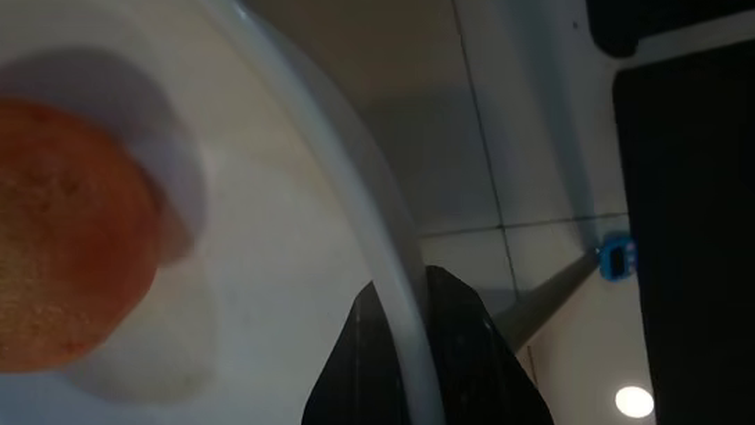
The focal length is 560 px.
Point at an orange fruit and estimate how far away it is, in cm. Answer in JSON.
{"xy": [32, 235], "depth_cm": 11.6}
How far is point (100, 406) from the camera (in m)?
0.165
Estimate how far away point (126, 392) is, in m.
0.163
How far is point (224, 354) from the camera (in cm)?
15.1
